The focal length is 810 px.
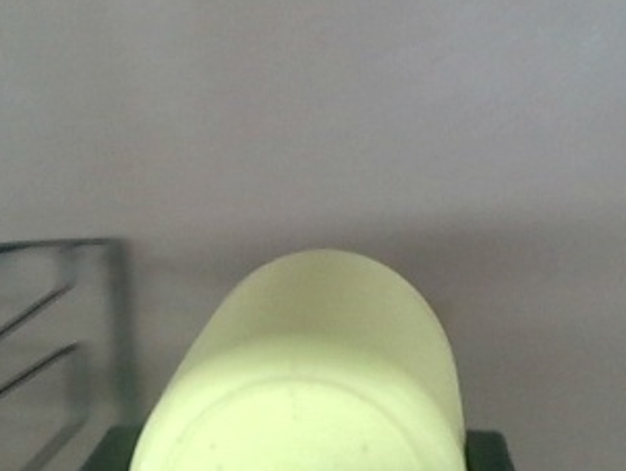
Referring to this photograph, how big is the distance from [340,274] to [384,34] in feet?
0.75

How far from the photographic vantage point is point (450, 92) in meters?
0.38

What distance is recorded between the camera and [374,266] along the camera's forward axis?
20.1 cm

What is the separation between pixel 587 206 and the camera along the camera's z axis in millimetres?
374

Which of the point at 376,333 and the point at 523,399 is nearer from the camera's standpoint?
the point at 376,333

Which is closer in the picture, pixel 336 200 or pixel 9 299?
pixel 336 200

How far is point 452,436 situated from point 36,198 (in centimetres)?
34.3

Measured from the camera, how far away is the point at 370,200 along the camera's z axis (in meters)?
0.40

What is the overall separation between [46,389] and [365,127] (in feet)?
0.73

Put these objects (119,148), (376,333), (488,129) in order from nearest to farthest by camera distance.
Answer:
(376,333) < (488,129) < (119,148)

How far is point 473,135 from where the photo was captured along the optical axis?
1.248 feet

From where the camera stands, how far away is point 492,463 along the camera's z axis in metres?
0.14

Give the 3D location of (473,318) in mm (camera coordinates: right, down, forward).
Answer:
(79, 40, 393)

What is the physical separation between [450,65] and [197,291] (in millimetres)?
171

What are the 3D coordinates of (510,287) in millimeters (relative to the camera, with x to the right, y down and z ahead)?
(96, 25, 388)

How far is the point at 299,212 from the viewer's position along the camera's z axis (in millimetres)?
403

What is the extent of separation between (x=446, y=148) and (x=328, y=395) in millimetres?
270

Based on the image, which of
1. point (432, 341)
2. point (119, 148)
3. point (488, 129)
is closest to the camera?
point (432, 341)

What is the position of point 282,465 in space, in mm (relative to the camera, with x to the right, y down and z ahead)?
(-5, 37, 132)

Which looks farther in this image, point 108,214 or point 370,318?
point 108,214

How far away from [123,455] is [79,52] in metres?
0.31

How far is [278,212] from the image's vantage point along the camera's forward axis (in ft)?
1.33

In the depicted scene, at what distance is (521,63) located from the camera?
371 millimetres
